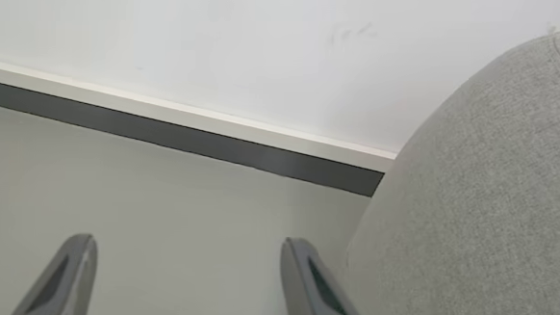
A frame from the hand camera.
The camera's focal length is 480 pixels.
Depth-wise, pixel (189, 193) or pixel (434, 132): which comes first?
pixel (434, 132)

Point to the dark baseboard, then give the depth in centimetres.
(64, 109), 63 cm

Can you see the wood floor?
no

